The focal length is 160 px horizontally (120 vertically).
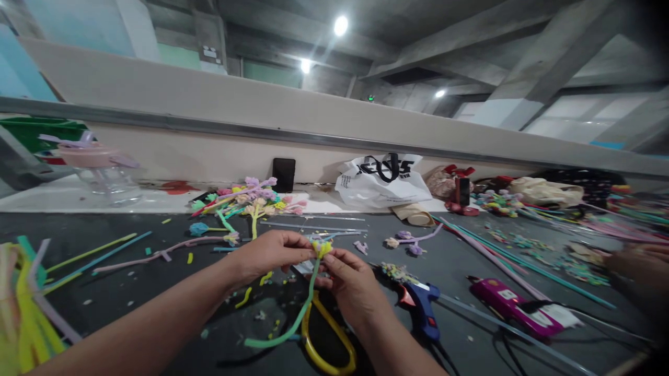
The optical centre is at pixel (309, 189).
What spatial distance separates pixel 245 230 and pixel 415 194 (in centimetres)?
56.7

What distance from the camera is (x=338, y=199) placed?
617 millimetres

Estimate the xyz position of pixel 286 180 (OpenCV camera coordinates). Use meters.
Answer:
(-0.084, -0.044, 0.600)

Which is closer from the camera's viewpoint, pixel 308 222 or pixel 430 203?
pixel 308 222

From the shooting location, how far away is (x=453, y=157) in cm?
70.9

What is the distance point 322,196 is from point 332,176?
5.22 inches

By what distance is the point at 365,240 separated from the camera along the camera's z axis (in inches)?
16.99

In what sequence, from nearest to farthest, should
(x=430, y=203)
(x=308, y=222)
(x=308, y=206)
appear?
(x=308, y=222), (x=308, y=206), (x=430, y=203)

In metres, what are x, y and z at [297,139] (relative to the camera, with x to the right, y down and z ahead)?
(-0.035, -0.205, 0.508)

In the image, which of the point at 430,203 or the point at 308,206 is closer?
the point at 308,206

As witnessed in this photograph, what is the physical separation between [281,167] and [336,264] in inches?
17.63

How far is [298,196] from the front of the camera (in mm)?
595

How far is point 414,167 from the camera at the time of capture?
0.582 m

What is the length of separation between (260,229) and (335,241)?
0.199 m

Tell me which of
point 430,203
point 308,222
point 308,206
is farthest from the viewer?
point 430,203

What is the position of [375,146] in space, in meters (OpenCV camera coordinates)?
(0.236, -0.203, 0.578)

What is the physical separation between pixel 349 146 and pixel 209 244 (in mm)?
541

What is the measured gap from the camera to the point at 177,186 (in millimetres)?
542

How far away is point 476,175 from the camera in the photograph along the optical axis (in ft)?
3.137

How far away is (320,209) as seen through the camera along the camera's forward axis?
53.5cm

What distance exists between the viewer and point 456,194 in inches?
28.46

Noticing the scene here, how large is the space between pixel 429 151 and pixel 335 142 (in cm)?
40.7
